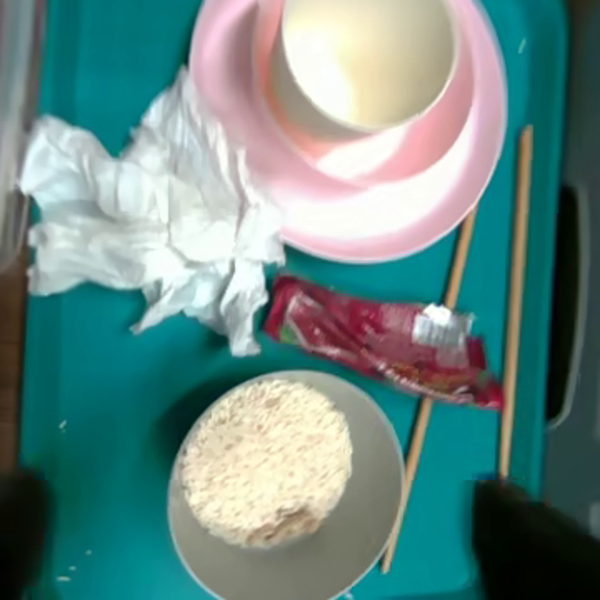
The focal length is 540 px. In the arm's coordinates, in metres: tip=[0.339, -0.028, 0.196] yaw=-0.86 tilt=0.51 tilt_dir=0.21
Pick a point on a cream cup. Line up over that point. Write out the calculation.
Cream cup: at (367, 69)
Going straight down, the gripper lands at: (160, 358)
Offset right in the picture ≈ 0.085 m
Offset up in the picture ≈ 0.137 m
Picture right, in the arm's axes = (cos(yaw), sin(yaw)) = (cos(-0.86), sin(-0.86)) = (0.652, -0.758)
Picture up, in the arm's axes = (-sin(yaw), cos(yaw)) = (0.758, 0.652)
Move = offset right × picture right + offset up × picture up = 0.085 × (0.652, -0.758) + 0.137 × (0.758, 0.652) = (0.159, 0.025) m
New position = tip + move = (0.339, -0.028) + (0.159, 0.025) = (0.498, -0.003) m
Length of the move = √(0.159² + 0.025²) = 0.161 m
Lined up to begin with (within 0.02 m)? 0.161 ≥ 0.02, so no
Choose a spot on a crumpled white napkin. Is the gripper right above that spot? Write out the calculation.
Crumpled white napkin: at (150, 207)
Going straight down, the gripper lands at: (160, 358)
Offset right in the picture ≈ -0.008 m
Offset up in the picture ≈ 0.073 m
Picture right, in the arm's axes = (cos(yaw), sin(yaw)) = (cos(-0.86), sin(-0.86)) = (0.652, -0.758)
Picture up, in the arm's axes = (-sin(yaw), cos(yaw)) = (0.758, 0.652)
Move = offset right × picture right + offset up × picture up = -0.008 × (0.652, -0.758) + 0.073 × (0.758, 0.652) = (0.050, 0.054) m
New position = tip + move = (0.339, -0.028) + (0.050, 0.054) = (0.389, 0.026) m
Length of the move = √(0.050² + 0.054²) = 0.074 m
Lined up (within 0.02 m)? 0.074 ≥ 0.02, so no
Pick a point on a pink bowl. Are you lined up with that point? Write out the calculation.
Pink bowl: at (279, 144)
Going straight down, the gripper lands at: (160, 358)
Offset right in the picture ≈ 0.053 m
Offset up in the picture ≈ 0.107 m
Picture right, in the arm's axes = (cos(yaw), sin(yaw)) = (cos(-0.86), sin(-0.86)) = (0.652, -0.758)
Picture up, in the arm's axes = (-sin(yaw), cos(yaw)) = (0.758, 0.652)
Move = offset right × picture right + offset up × picture up = 0.053 × (0.652, -0.758) + 0.107 × (0.758, 0.652) = (0.116, 0.030) m
New position = tip + move = (0.339, -0.028) + (0.116, 0.030) = (0.455, 0.002) m
Length of the move = √(0.116² + 0.030²) = 0.120 m
Lined up (within 0.02 m)? 0.120 ≥ 0.02, so no
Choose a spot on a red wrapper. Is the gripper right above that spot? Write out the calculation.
Red wrapper: at (384, 335)
Going straight down, the gripper lands at: (160, 358)
Offset right in the picture ≈ 0.127 m
Offset up in the picture ≈ 0.011 m
Picture right, in the arm's axes = (cos(yaw), sin(yaw)) = (cos(-0.86), sin(-0.86)) = (0.652, -0.758)
Picture up, in the arm's axes = (-sin(yaw), cos(yaw)) = (0.758, 0.652)
Move = offset right × picture right + offset up × picture up = 0.127 × (0.652, -0.758) + 0.011 × (0.758, 0.652) = (0.091, -0.089) m
New position = tip + move = (0.339, -0.028) + (0.091, -0.089) = (0.430, -0.117) m
Length of the move = √(0.091² + (-0.089)²) = 0.127 m
Lined up (within 0.02 m)? 0.127 ≥ 0.02, so no
